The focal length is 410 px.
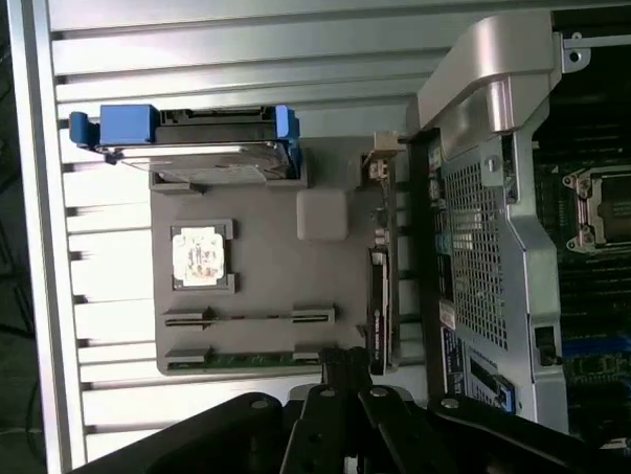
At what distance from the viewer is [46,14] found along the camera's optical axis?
0.367 metres

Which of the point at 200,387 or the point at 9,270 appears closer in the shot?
the point at 200,387

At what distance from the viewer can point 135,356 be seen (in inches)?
14.64

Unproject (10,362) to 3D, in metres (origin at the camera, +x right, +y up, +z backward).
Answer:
(-0.884, -0.365, -1.196)

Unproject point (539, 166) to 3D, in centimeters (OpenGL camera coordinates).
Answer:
(19.4, 6.1, -35.1)

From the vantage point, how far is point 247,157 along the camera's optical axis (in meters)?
0.235

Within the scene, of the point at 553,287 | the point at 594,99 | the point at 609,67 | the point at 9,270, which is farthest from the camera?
the point at 9,270

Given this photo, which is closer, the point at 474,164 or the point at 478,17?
the point at 474,164

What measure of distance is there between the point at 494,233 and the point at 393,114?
17.3 centimetres

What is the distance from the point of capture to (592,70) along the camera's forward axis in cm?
21.8

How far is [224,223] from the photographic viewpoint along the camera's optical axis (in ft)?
1.149

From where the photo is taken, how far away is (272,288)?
1.186ft

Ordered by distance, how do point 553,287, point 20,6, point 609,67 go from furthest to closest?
1. point 20,6
2. point 609,67
3. point 553,287

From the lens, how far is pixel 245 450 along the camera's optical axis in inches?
3.74

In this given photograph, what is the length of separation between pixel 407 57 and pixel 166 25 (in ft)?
0.714

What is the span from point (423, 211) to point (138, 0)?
31.6 cm

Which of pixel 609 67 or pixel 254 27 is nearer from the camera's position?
pixel 609 67

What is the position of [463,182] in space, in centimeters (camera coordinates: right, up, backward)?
(10.0, 3.7, -27.6)

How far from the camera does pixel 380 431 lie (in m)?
0.089

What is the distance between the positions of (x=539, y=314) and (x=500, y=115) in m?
0.103

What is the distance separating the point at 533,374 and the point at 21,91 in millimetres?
453

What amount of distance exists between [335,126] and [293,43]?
83 mm

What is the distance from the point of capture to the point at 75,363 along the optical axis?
0.372 metres
